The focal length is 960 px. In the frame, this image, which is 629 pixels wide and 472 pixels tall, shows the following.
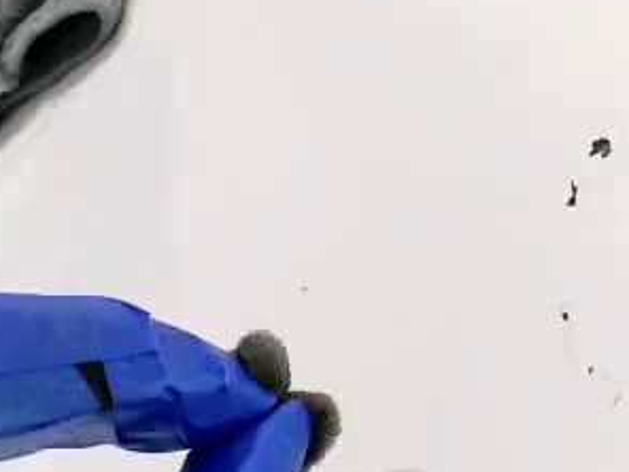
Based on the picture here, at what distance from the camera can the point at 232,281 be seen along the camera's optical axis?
0.677 ft

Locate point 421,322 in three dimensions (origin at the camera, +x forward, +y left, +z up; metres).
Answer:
(0.165, -0.019, -0.015)

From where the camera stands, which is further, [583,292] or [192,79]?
[192,79]

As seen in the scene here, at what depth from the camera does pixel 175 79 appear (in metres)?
0.260

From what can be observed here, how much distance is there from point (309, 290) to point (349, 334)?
0.054 ft

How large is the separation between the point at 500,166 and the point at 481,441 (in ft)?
0.161

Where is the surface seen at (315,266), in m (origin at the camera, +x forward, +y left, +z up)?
(0.190, 0.000, -0.006)

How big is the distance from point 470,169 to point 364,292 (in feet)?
0.098

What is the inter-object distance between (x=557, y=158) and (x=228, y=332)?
0.079 meters

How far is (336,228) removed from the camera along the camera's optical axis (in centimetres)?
19.0

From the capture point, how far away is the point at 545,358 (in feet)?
0.475

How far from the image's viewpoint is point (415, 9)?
0.661ft

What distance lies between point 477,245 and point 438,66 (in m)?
0.043

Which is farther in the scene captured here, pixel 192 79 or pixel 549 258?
pixel 192 79

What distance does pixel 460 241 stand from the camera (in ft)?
0.546

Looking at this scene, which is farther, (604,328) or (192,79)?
(192,79)

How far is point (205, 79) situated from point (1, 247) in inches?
3.47

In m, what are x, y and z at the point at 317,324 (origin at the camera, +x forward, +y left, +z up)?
(0.183, -0.001, -0.017)

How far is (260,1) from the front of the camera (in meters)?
0.246

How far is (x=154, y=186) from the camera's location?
0.245 meters

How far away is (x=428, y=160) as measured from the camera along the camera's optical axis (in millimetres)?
180
